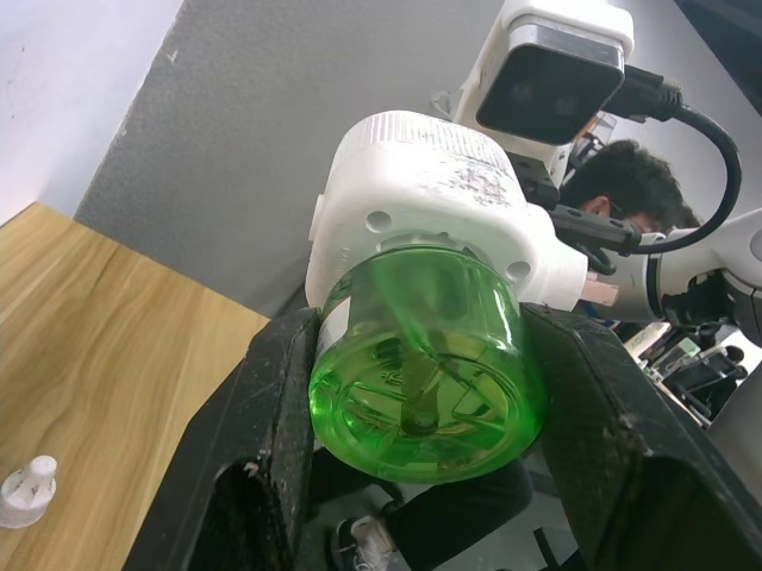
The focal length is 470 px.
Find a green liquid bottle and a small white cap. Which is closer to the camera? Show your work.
Green liquid bottle: pixel (426, 395), depth ≈ 8.3 cm
Small white cap: pixel (27, 490), depth ≈ 25.8 cm
Compare the depths: 8.3 < 25.8
Closer to the camera: green liquid bottle
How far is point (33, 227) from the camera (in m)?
0.46
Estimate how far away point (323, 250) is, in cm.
10.7
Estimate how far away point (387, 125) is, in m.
0.11
